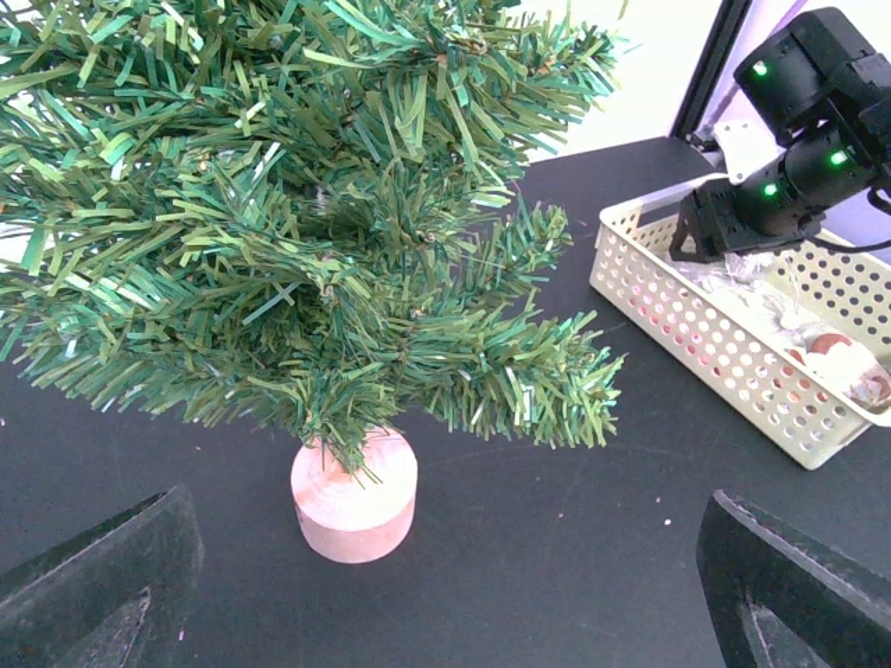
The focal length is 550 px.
Q1. Left or right: which way must the jaws travel to line up with the tree seen at (255, 191)?
(A) left
(B) right
A1. A

Q2. What is the projected distance from the fingertips to the basket seen at (805, 416) along the approach direction?
(A) 137 mm
(B) 198 mm
(C) 285 mm
A2. C

Q3. Please tell me how far I should go up or down in the end effector's frame to center on the tree seen at (255, 191).
(A) 43 mm down
(B) 43 mm up
A3. B

Q4. Relative to the hand, does the basket seen at (805, 416) fall on the left or right?
(A) right
(B) left
A4. A

Q5. How far in front of the end effector tip, along its axis, is the tree seen at (255, 191)?
(A) 156 mm
(B) 78 mm
A5. B

